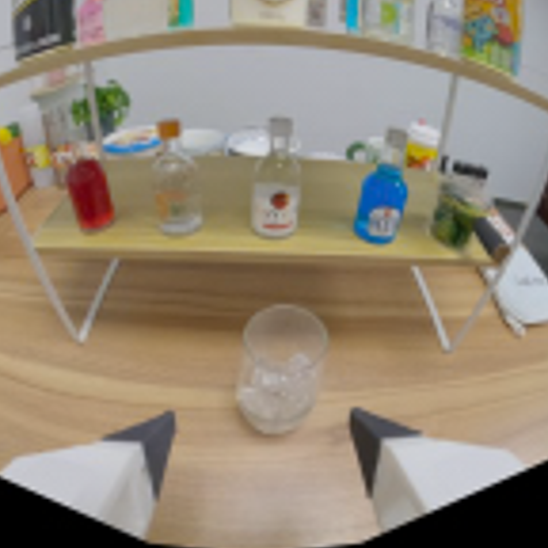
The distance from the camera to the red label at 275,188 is 9.7 inches.
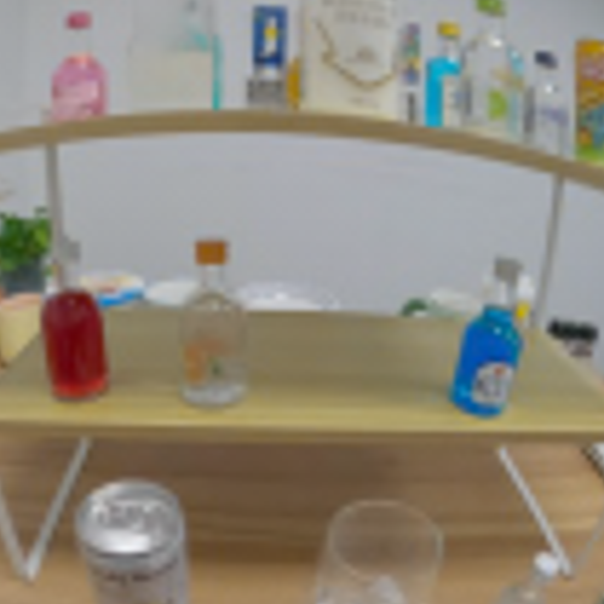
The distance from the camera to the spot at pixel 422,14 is 73.0 inches.
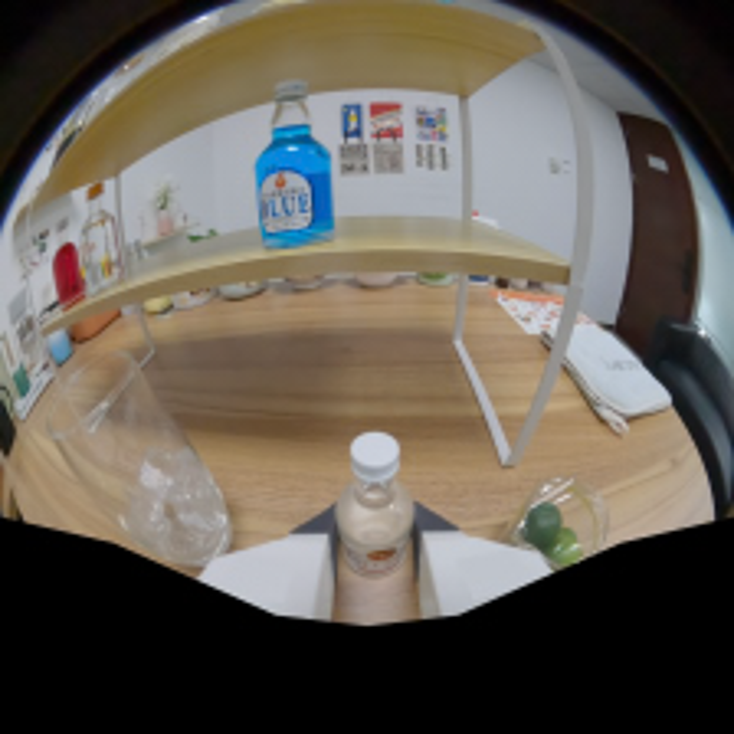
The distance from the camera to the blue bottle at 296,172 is 4.1 inches.
